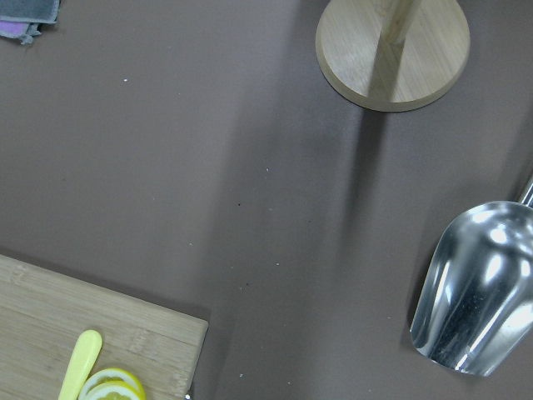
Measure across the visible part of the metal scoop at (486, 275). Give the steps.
True span ≈ 14.8 cm
Edge pixels: (458, 370), (508, 202)
Apparent span = √((508 − 458)² + (370 − 202)²) = 175 px
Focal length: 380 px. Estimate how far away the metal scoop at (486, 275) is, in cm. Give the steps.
Depth = focal length × true span / apparent span = 380 × 14.8 / 175 = 32.1 cm
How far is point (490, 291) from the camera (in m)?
0.310
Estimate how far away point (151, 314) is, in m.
0.349
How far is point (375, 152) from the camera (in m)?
0.375
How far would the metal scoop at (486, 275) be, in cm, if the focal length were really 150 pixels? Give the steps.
Depth = focal length × true span / apparent span = 150 × 14.8 / 175 = 12.7 cm
